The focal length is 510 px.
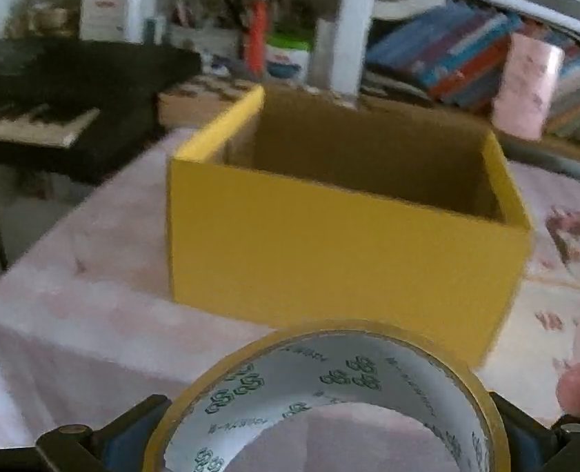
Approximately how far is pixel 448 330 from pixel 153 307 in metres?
0.211

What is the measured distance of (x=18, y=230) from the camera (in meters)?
1.125

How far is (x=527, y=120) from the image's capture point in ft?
2.424

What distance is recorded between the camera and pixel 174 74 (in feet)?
2.437

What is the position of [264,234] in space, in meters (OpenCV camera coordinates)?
(-0.016, -0.001, 0.326)

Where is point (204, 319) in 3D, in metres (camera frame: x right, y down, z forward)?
(-0.062, 0.059, 0.363)

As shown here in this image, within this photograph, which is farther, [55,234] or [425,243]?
[55,234]

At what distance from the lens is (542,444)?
0.293 feet

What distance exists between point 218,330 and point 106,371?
84mm

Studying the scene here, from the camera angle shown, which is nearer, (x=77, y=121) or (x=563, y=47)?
(x=77, y=121)

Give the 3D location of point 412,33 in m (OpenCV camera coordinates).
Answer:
(0.197, -0.340, 0.795)

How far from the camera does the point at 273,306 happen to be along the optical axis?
0.353 m

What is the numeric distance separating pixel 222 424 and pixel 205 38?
35.83 inches

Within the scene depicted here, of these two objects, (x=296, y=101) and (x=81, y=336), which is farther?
(x=296, y=101)

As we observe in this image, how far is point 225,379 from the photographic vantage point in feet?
0.379

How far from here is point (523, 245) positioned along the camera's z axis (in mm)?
290

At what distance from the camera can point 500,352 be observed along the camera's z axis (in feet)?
1.193

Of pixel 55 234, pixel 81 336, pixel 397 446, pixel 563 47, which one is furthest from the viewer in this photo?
pixel 563 47

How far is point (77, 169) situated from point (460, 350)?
1.591 feet

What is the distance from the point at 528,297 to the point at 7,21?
1.151 metres

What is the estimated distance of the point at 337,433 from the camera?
0.993 ft

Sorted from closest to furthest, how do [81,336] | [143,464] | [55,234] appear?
1. [143,464]
2. [81,336]
3. [55,234]

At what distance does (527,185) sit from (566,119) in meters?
0.220
